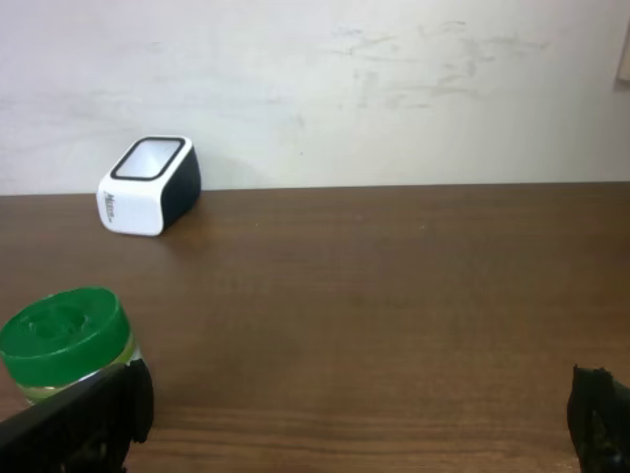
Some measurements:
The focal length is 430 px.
From the viewpoint of this photo, the green container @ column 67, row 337 is 243 mm away.
Measured against the claw, the green container lies left.
